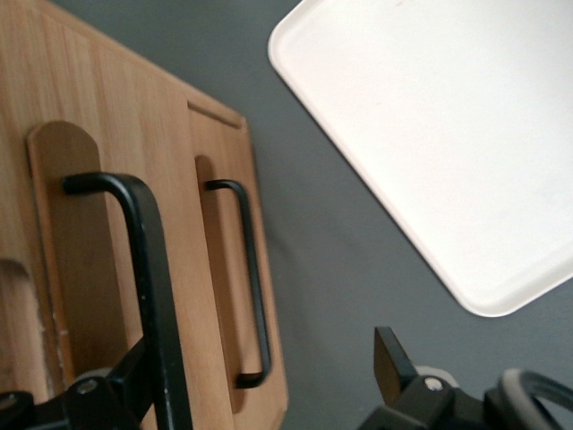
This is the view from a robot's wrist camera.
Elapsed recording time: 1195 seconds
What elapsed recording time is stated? 1195 seconds
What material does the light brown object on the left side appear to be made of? It appears to be made of wood.
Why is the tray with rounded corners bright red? It is white, not red.
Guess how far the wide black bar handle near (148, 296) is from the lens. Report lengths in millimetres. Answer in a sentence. I'd say 120 mm.
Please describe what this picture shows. The picture shows a light wooden object with black bar handles beside a white tray with rounded corners on a grey surface, with black gripper parts visible at the lower edge.
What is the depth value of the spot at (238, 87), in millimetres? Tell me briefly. Around 396 mm.
